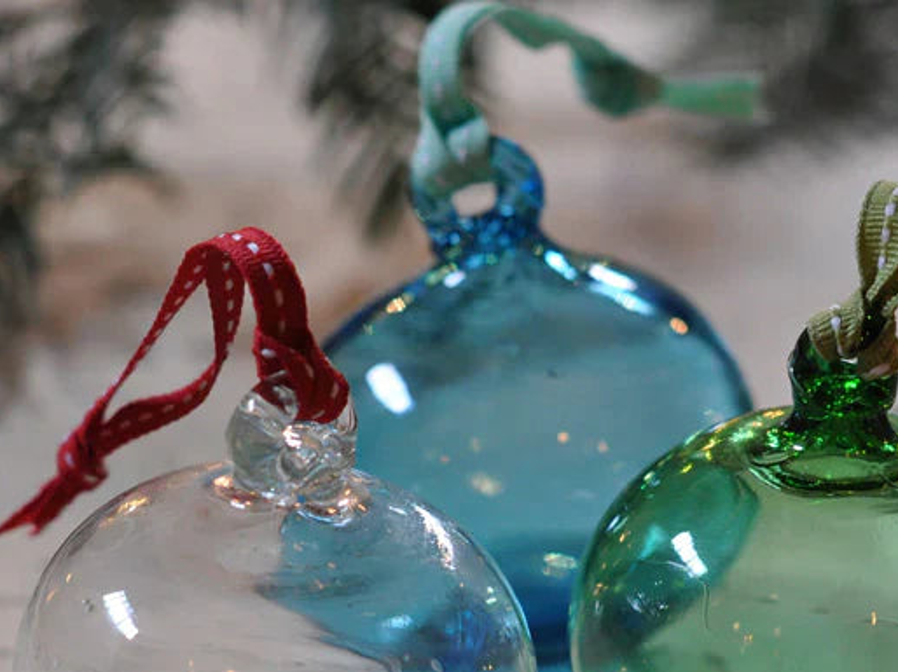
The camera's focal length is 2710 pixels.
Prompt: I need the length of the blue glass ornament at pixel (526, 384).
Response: 84 mm.

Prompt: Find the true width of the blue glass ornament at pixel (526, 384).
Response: 58 mm.

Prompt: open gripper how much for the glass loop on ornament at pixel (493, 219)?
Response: 21 mm.

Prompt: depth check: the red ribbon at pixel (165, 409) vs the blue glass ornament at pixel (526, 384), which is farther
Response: The blue glass ornament.

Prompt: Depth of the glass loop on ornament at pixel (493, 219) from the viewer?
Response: 452 mm.

